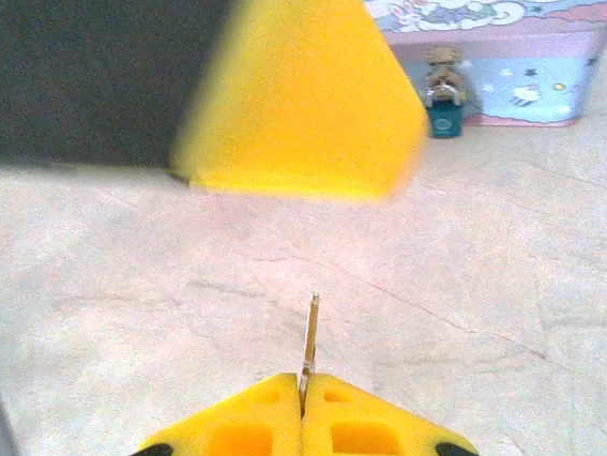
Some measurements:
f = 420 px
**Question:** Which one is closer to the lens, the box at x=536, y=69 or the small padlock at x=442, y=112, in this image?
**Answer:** the box

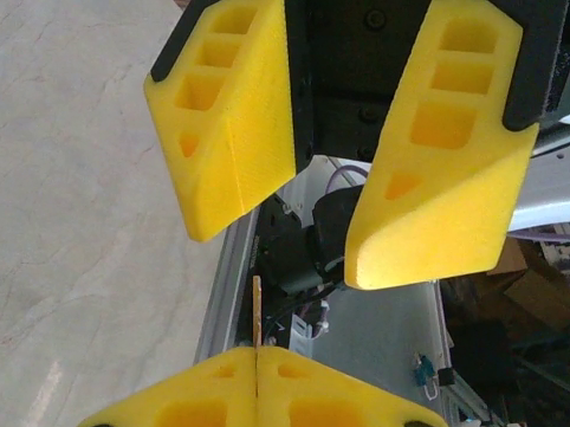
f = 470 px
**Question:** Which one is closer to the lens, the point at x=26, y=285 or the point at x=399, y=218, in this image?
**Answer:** the point at x=399, y=218

